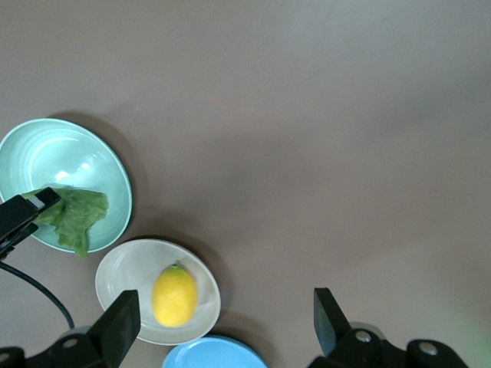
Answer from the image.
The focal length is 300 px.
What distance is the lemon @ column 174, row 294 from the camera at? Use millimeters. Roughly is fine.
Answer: Estimated at 394 mm.
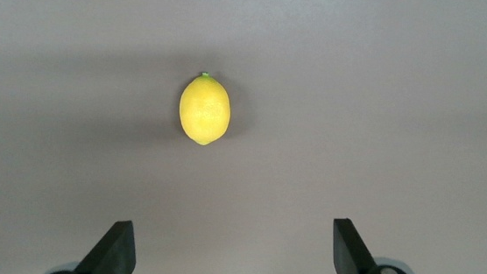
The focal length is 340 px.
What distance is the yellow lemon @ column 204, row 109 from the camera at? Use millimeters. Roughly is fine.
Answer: Estimated at 417 mm.
